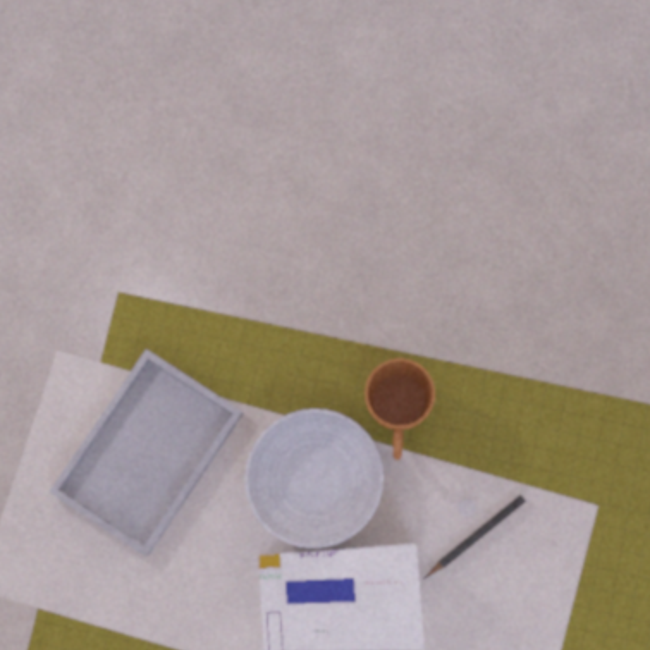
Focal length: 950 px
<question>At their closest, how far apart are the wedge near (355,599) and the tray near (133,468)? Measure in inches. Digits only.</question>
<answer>4.0</answer>
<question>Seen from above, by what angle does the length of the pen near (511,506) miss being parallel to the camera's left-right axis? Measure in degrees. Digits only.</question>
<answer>38</answer>
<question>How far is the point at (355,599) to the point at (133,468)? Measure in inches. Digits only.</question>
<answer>11.4</answer>
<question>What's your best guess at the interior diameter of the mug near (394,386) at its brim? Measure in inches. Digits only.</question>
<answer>2.7</answer>
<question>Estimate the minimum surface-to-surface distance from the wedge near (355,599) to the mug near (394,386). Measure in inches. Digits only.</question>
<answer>3.6</answer>
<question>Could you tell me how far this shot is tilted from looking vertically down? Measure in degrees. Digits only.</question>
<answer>12</answer>
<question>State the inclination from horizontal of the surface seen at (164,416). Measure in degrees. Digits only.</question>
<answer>0</answer>
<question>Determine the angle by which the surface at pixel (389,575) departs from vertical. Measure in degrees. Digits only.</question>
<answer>65</answer>
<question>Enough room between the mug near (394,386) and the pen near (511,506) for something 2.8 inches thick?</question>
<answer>yes</answer>
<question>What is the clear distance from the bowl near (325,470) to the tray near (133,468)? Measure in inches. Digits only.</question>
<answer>1.5</answer>
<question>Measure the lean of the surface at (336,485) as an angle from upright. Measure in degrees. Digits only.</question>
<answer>90</answer>
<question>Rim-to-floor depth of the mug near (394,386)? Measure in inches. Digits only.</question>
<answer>2.5</answer>
